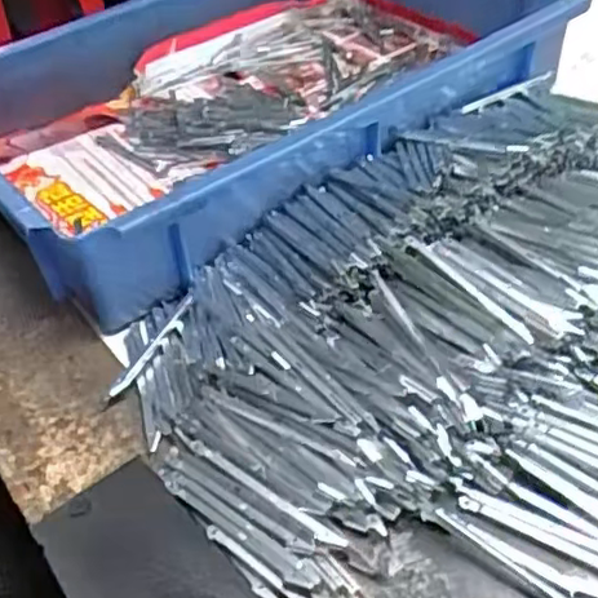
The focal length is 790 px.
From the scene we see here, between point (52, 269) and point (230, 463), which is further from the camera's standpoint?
point (52, 269)

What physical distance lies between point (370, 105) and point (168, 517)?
0.271 meters

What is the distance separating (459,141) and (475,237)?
0.079 meters

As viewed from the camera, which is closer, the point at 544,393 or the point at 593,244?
the point at 544,393

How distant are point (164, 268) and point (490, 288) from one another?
0.603 ft

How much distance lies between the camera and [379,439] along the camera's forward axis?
0.361 m

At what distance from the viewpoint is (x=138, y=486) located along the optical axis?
1.239ft

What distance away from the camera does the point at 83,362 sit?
0.458 metres

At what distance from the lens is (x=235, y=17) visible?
73.9 cm

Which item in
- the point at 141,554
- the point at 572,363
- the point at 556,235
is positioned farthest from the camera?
the point at 556,235

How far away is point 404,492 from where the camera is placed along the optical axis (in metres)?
0.352

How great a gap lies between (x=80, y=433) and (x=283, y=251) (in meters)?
0.152

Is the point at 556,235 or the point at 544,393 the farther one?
the point at 556,235

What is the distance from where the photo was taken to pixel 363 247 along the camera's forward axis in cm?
43.3

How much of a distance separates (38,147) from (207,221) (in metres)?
0.268

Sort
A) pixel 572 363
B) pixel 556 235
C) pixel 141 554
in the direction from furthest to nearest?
pixel 556 235 > pixel 572 363 > pixel 141 554

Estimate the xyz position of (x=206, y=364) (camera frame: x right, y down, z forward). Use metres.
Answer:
(-0.048, 0.034, 0.410)

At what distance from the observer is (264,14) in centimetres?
75.6

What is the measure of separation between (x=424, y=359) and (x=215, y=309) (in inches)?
4.99

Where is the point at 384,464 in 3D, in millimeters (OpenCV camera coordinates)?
(38, 74, 357)

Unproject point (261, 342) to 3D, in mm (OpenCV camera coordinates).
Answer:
(-19, 23, 410)

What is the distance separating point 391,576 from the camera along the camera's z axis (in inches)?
13.16

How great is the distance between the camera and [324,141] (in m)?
0.478
